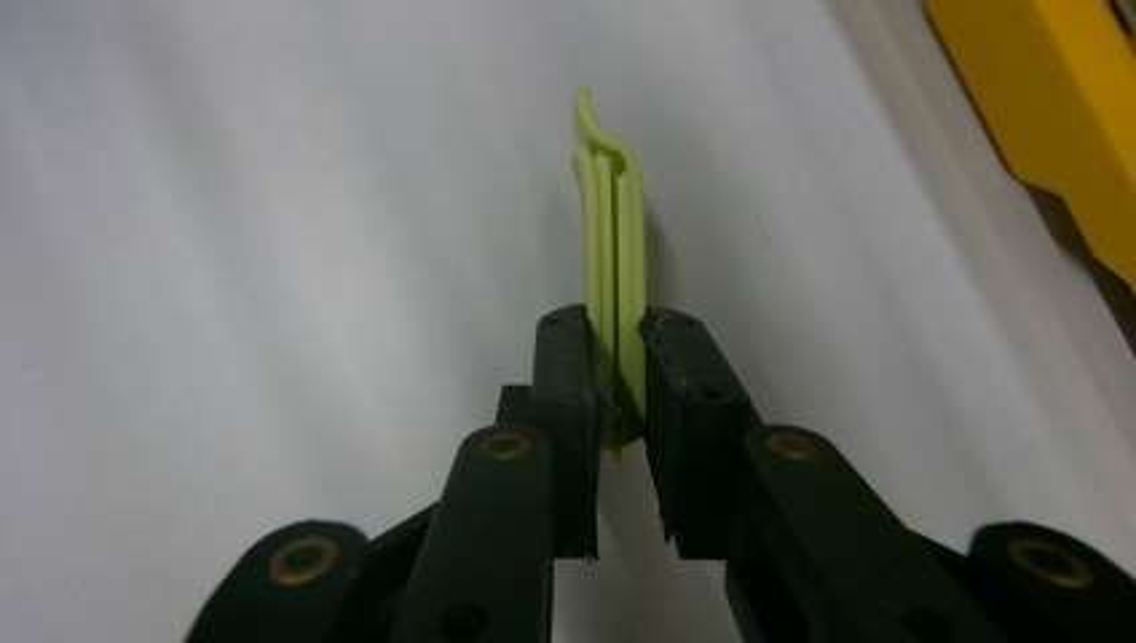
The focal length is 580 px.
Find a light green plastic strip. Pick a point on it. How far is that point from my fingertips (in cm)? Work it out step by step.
Where the fingertips would meet: at (613, 354), depth ≈ 11.2 cm
Light green plastic strip: at (604, 162), depth ≈ 8.6 cm
Forward = object depth - fingertip depth = 8.6 - 11.2 = -2.6 cm
Right of the fingertips ≈ -0.3 cm
Down from the fingertips ≈ -3.0 cm
Total distance = sqrt(forward^2 + right^2 + down^2) = sqrt((-2.6)^2 + (-0.3)^2 + (-3.0)^2) = 4.0 cm
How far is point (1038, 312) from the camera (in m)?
0.140
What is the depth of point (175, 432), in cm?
11.5
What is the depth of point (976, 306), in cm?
13.8
